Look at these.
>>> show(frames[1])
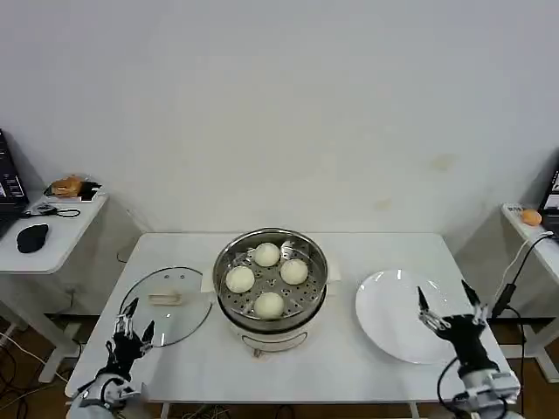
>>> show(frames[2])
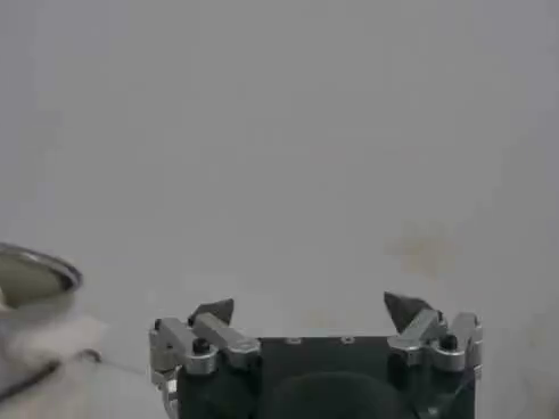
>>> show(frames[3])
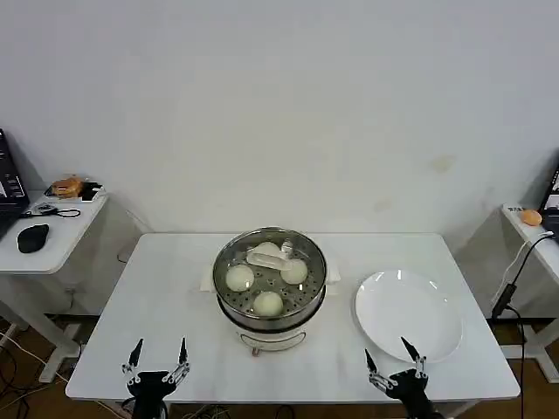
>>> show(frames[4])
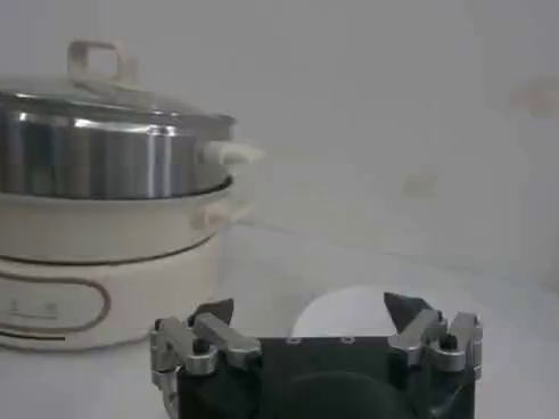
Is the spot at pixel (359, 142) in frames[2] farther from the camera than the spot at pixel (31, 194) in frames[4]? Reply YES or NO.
YES
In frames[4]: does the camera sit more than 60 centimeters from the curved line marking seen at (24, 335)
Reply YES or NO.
NO
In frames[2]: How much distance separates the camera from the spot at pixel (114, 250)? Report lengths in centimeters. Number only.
67.5
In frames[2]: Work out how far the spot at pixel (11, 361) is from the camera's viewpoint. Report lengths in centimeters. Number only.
29.9
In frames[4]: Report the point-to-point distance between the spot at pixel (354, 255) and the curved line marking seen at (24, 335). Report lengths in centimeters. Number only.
50.2
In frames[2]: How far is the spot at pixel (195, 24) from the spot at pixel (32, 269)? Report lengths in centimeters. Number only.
47.1
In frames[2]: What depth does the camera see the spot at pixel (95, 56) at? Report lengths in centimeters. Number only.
69.1
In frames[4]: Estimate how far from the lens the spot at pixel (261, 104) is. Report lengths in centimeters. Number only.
71.7
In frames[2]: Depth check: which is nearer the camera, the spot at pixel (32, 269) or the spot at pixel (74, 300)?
spot at pixel (74, 300)
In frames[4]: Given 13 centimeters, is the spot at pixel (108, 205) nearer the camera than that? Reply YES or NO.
NO
